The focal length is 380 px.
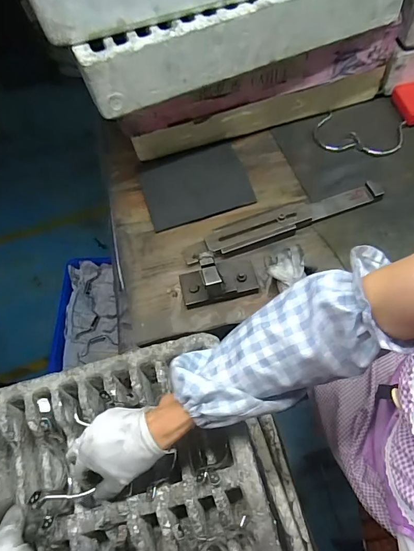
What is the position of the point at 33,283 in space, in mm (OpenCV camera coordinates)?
(-761, 59, 1813)

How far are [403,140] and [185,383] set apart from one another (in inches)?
30.14

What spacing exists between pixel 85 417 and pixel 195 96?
59.1 cm

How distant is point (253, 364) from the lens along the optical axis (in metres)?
0.378

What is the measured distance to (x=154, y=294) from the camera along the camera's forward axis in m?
0.711

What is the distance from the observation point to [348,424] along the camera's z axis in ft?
1.901

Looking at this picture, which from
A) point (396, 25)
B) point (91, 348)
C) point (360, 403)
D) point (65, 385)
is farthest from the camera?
point (91, 348)

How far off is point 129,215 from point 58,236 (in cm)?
122.4

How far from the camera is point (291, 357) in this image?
1.198ft

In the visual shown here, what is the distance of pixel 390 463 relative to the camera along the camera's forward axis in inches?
11.28

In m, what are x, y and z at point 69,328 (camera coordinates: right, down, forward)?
(-0.483, 0.206, 1.406)

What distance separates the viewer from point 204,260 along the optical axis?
2.131 ft

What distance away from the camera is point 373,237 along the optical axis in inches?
28.48

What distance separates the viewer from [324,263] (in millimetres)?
703

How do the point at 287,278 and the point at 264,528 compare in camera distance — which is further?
the point at 287,278

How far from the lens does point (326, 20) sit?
0.698m

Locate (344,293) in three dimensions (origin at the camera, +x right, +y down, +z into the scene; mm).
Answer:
(131, 19, 352)

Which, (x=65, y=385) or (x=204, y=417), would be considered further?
(x=65, y=385)

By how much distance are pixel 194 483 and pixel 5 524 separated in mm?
193

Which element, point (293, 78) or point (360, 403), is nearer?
point (360, 403)

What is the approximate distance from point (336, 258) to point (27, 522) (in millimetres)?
615

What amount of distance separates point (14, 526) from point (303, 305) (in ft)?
1.195

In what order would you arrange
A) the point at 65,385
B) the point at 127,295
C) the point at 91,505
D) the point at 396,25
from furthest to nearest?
the point at 396,25
the point at 127,295
the point at 65,385
the point at 91,505
